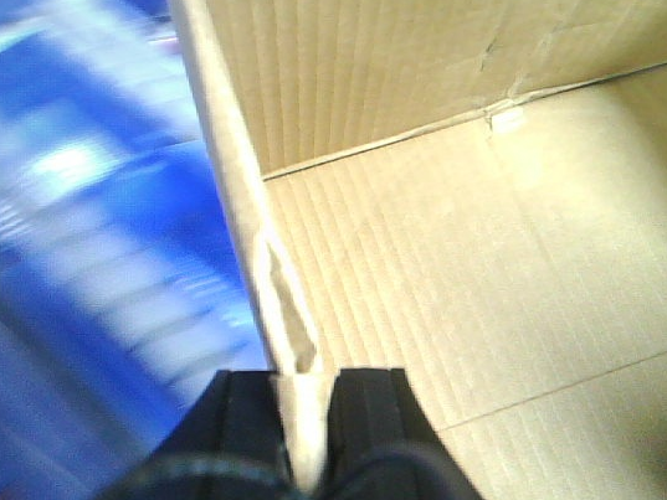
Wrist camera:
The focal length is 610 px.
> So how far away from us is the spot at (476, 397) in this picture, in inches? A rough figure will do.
approximately 11in
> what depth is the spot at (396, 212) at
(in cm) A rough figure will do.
approximately 31cm
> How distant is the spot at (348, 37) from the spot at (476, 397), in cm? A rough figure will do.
approximately 17cm
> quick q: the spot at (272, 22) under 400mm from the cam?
yes
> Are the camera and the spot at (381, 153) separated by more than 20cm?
yes
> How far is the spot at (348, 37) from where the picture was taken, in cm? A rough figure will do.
approximately 24cm
